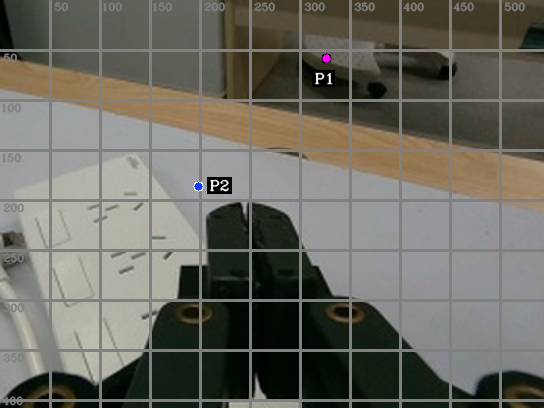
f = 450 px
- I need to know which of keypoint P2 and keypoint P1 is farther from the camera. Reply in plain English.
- Of keypoint P2 and keypoint P1, the one with the larger depth is keypoint P1.
